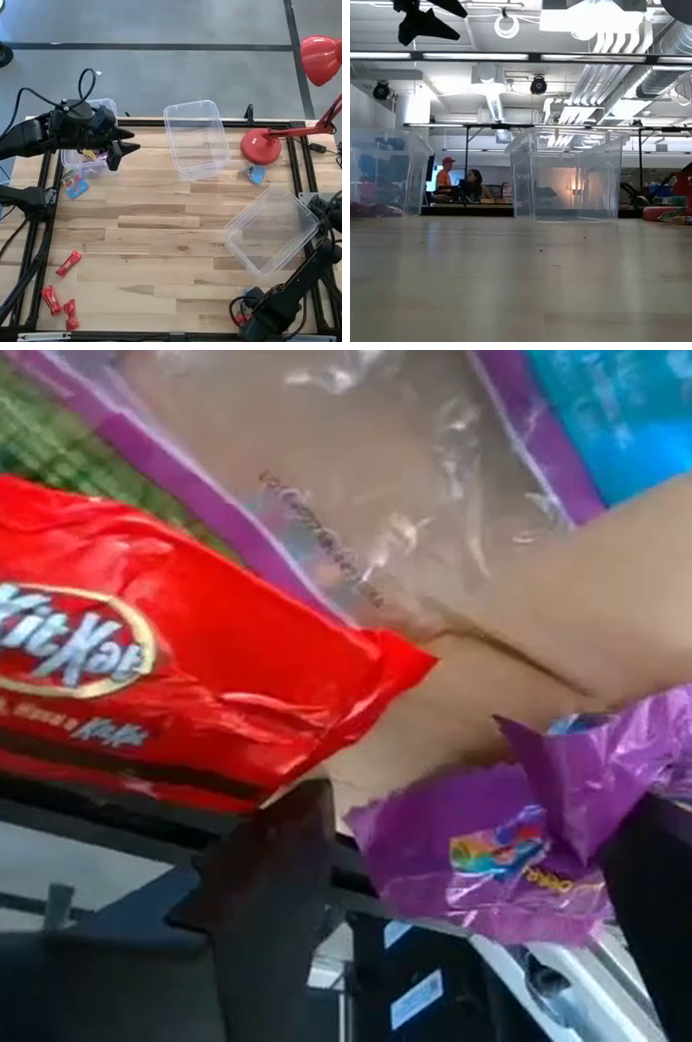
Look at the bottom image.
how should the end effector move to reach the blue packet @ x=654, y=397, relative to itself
1.4 centimeters to the right, 6.2 centimeters up, 2.7 centimeters back.
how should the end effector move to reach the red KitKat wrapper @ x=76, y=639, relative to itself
4.5 centimeters to the left, 3.9 centimeters up, 3.4 centimeters back.
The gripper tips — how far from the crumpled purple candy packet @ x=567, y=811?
2.3 centimeters.
